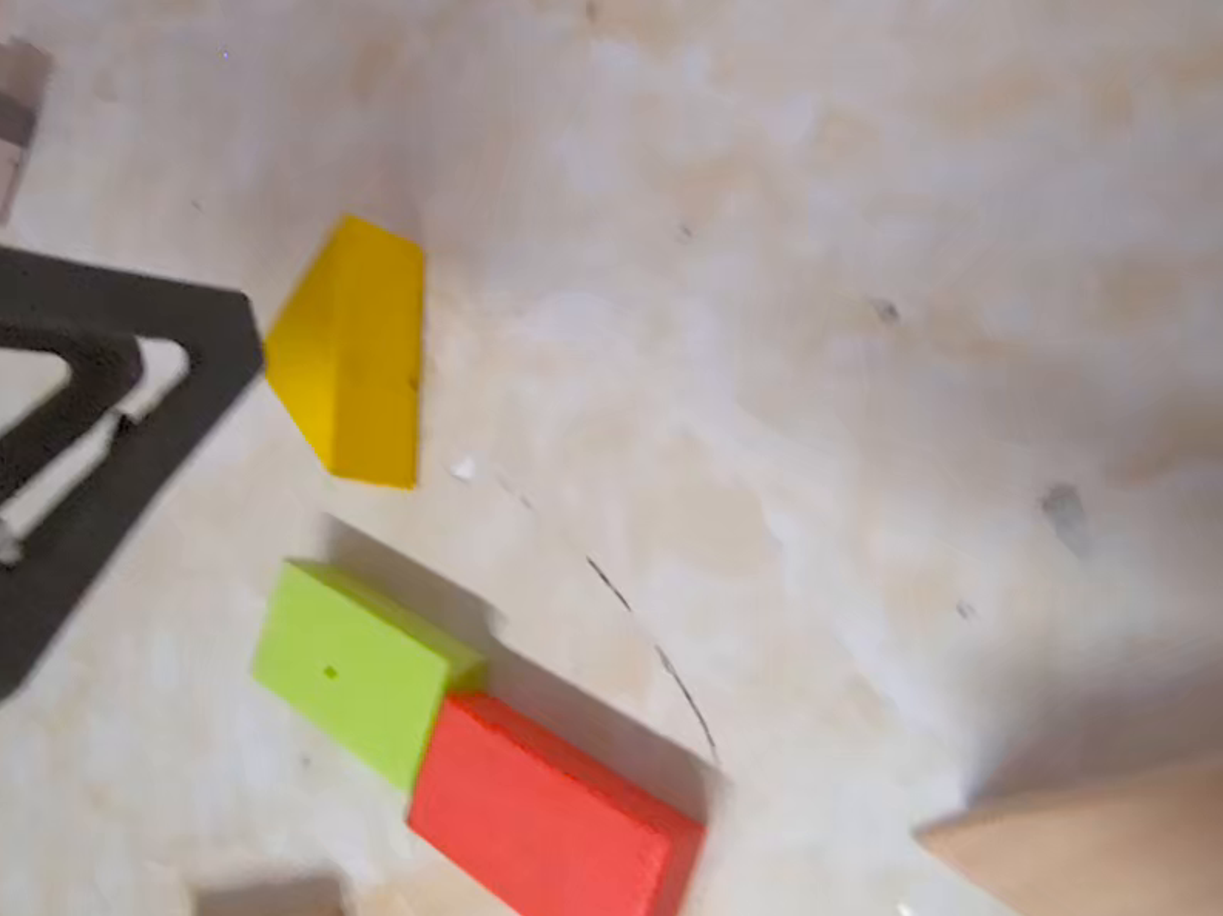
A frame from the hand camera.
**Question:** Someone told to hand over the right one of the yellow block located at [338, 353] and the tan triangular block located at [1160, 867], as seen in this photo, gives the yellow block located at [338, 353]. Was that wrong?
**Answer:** yes

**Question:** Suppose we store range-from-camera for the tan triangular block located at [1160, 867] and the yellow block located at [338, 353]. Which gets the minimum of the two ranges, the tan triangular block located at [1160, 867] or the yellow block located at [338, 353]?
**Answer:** the tan triangular block

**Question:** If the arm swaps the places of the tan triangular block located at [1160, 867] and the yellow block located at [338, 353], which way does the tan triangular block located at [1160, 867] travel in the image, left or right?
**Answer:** left

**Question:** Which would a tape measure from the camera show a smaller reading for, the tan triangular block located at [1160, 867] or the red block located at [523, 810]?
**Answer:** the tan triangular block

